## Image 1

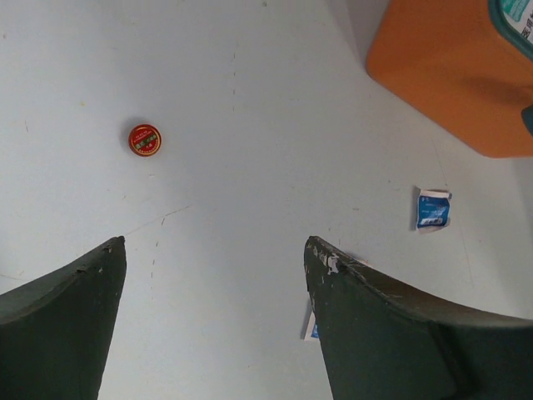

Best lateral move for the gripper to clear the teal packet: left.
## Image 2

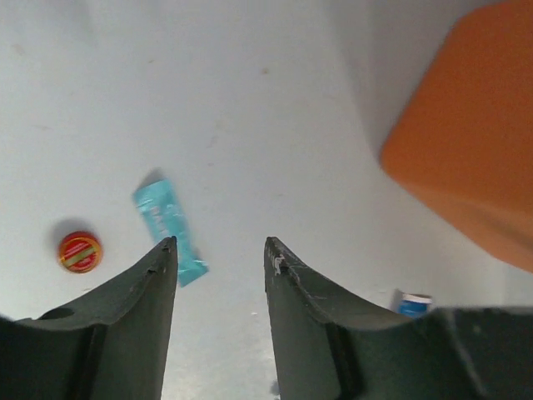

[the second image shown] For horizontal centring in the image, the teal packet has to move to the right.
